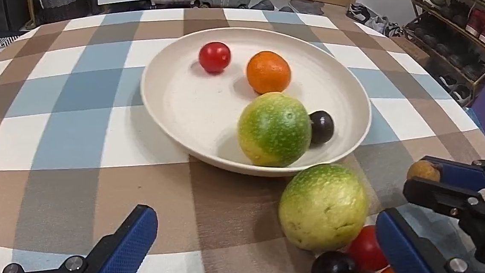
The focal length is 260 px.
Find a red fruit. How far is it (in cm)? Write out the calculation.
Position in the image: (214, 56)
Endpoints: (203, 68), (226, 45)
Size in pixels = √((226 - 203)² + (68 - 45)²) = 33 px
Real size ≈ 3.1 cm
Depth = focal length · real size / size in pixels = 260 · 3.1 / 33 = 24.4 cm
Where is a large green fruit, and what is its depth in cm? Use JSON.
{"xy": [323, 204], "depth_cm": 12.0}
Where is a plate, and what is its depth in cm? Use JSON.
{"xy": [196, 106], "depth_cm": 21.4}
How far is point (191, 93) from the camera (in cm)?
22.4
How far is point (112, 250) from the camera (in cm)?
7.1
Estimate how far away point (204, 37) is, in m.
0.263
